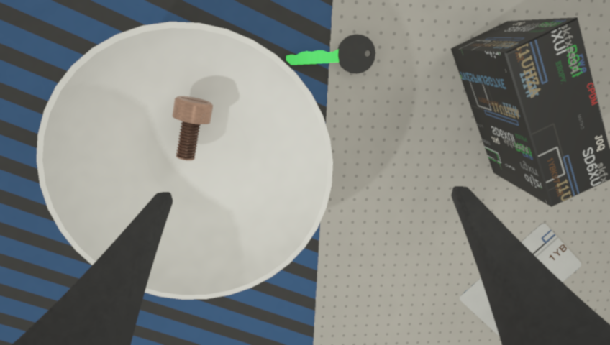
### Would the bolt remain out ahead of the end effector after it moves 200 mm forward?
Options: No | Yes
No

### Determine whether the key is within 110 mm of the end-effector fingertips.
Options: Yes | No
No

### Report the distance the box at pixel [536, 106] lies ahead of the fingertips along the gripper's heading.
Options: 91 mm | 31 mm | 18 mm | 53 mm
91 mm

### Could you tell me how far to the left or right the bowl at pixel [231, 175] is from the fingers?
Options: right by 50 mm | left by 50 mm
left by 50 mm

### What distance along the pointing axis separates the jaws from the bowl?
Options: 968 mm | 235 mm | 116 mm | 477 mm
116 mm

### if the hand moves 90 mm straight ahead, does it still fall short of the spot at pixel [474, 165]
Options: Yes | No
Yes

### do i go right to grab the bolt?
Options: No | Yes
No

